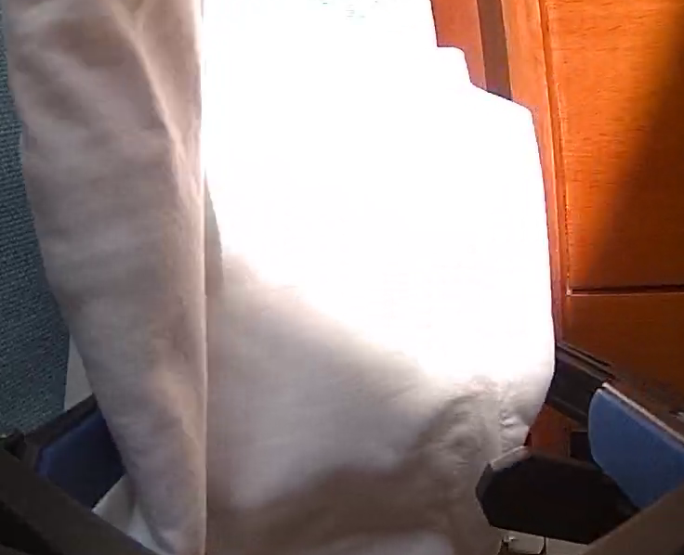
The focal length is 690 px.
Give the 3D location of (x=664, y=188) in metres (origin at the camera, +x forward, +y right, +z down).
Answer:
(0.438, 0.222, -0.059)

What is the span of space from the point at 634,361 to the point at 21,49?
0.468 meters

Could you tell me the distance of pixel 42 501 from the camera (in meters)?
0.079

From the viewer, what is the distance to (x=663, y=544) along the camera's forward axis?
68 millimetres

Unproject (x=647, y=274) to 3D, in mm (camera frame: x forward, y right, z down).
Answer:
(458, 215, 0)

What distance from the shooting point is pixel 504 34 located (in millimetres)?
439

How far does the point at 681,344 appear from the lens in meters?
0.458

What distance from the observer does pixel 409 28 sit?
399 mm

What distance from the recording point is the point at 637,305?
46.3cm

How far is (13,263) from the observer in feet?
0.537

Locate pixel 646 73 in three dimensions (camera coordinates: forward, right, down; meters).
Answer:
(0.421, 0.205, -0.135)

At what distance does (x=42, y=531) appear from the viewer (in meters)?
0.073

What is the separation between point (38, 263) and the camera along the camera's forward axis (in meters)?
0.172
